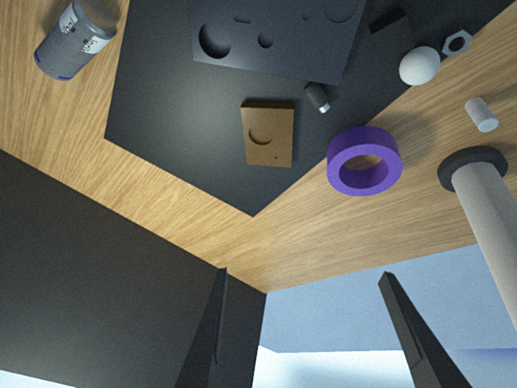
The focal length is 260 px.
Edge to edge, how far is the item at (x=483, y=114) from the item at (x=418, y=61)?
8.1 cm
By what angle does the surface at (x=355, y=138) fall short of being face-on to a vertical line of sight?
90°
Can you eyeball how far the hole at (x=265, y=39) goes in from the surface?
0.9 cm
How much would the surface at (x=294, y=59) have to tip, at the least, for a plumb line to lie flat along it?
90°
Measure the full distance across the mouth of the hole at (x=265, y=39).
2.0 cm
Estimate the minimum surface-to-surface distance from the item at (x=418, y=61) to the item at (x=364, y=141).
8.2 cm
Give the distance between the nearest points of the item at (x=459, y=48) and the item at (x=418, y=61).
0.6 cm
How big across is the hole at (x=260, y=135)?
4.2 cm
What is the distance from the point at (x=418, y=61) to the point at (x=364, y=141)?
11.8 cm
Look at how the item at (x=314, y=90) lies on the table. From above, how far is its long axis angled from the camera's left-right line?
47°
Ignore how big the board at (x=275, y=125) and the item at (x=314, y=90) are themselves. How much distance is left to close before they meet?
2.5 cm
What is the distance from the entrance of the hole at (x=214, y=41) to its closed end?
1.6 cm
